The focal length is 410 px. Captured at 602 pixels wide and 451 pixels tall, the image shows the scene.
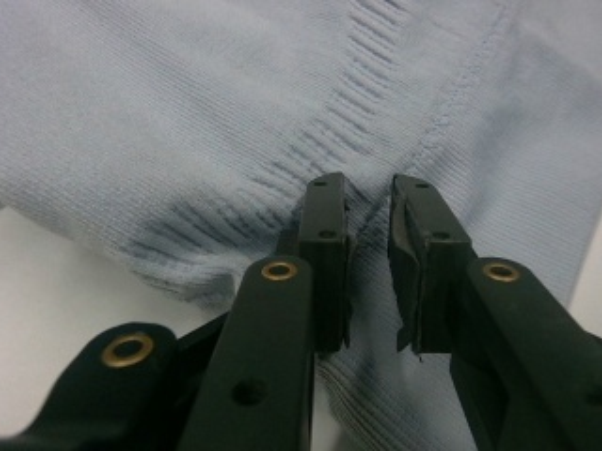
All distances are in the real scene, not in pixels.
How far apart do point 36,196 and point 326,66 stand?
0.288ft

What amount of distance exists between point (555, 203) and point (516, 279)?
5.8 centimetres

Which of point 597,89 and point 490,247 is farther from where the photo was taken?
point 597,89

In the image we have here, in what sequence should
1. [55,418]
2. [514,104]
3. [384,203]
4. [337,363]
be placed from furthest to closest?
[514,104] → [384,203] → [337,363] → [55,418]

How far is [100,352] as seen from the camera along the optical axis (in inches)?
2.48

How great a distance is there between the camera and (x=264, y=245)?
0.360 feet

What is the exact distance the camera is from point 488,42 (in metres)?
0.140

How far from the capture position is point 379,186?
0.113 metres

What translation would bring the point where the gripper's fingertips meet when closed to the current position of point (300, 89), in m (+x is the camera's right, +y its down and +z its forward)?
(-0.020, -0.044, 0.016)

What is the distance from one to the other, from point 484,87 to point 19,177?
5.39 inches

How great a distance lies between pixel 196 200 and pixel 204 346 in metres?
0.047

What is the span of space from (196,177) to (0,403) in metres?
0.072

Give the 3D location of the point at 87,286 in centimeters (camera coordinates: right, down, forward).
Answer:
(-5.9, 1.7, 12.0)

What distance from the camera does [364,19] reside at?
139mm

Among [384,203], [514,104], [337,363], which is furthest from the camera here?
[514,104]

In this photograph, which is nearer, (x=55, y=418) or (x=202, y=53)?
(x=55, y=418)

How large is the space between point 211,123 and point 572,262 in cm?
10.7

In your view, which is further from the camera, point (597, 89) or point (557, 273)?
point (597, 89)

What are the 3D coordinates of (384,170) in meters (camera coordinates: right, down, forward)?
(0.024, -0.016, 0.115)

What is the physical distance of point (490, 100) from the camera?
13.1 cm

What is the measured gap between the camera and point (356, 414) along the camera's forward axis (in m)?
0.087

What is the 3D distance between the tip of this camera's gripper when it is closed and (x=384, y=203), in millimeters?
9

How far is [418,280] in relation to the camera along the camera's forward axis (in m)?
0.079

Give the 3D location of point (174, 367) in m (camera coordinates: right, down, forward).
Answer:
(-0.019, 0.021, 0.062)

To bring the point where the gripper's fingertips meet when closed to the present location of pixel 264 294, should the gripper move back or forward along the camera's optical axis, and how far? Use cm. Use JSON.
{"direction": "back", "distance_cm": 4.1}

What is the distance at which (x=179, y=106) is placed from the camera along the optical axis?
121 mm

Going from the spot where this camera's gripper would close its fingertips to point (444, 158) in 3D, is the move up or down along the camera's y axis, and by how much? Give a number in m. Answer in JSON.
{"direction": "up", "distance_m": 0.022}
